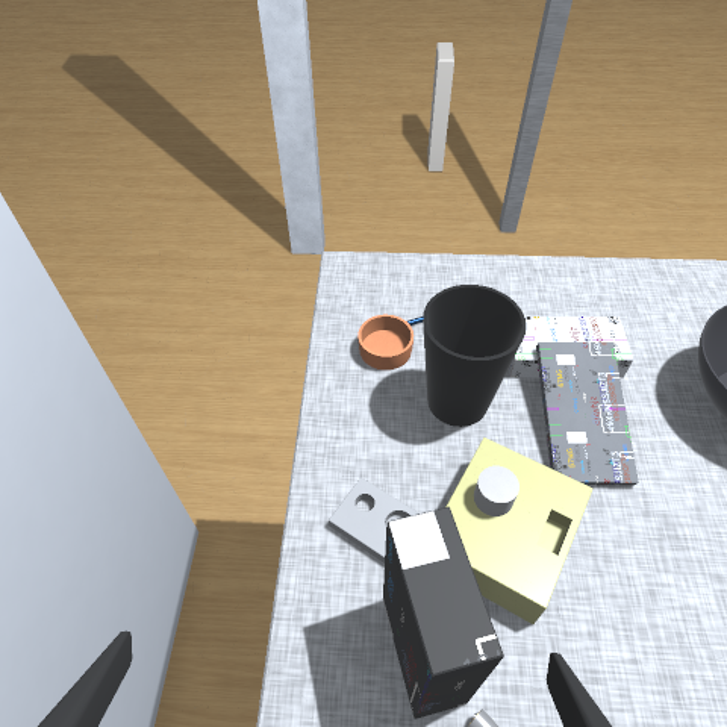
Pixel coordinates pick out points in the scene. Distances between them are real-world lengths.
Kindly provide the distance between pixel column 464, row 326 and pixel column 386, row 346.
9 cm

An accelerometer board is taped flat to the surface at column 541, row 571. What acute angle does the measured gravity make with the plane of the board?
90 degrees

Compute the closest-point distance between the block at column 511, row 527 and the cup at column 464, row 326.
3 cm

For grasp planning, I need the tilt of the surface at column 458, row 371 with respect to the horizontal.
84 degrees

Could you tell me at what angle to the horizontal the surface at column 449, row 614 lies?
0 degrees

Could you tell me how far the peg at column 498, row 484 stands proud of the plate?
2 cm

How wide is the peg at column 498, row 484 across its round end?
3 cm

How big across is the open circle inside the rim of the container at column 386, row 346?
5 cm

